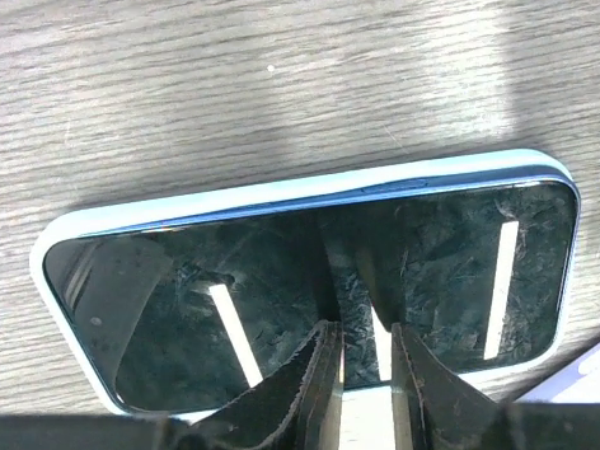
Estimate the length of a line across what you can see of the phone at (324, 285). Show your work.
True size ≈ 15.1 cm
Endpoints: (59, 324), (572, 250)
Size in pixels = √((572 - 59)² + (324 - 250)²) = 518 px
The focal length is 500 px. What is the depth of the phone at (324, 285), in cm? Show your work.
Depth = focal length × true size / size in pixels = 500 × 15.1 / 518 = 14.6 cm
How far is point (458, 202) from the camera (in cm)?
13.6
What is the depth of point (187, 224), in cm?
13.2
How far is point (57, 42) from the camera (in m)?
0.119
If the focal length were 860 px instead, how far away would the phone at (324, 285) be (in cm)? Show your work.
Depth = focal length × true size / size in pixels = 860 × 15.1 / 518 = 25.1 cm
